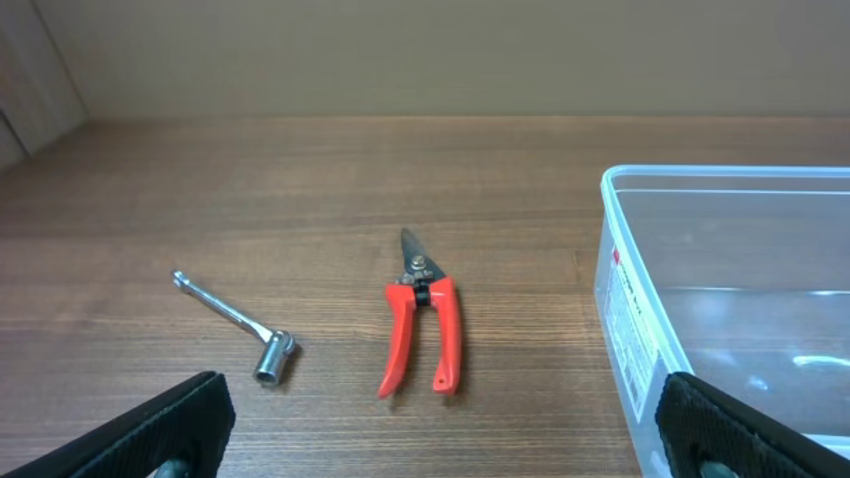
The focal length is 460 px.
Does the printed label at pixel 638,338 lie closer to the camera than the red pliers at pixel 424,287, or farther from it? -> closer
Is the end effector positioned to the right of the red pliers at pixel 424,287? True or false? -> true
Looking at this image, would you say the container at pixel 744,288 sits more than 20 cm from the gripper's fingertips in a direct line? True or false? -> true
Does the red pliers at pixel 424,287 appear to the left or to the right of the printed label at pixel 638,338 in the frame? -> left
